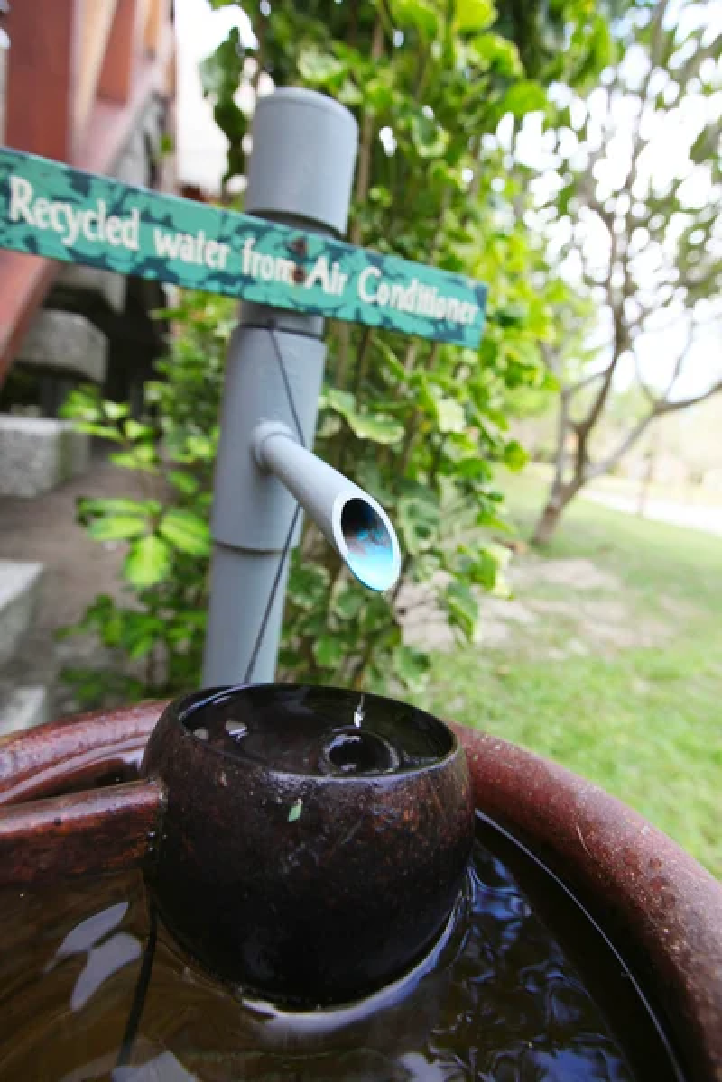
Estimate, in the real 3D scene, the distance from the vertical grey pipe at [257, 386] to the thin wire at [295, 514]. [cm]
10.5 centimeters.
Does the brown ceramic pot at [305, 837] surpass 30 centimeters in width? (Y/N)
N.
Depth to the vertical grey pipe at [257, 386], please. [cm]
56.5 centimeters.
Need to know the nearer one: the brown ceramic pot at [305, 837] or the thin wire at [295, 514].
The brown ceramic pot.
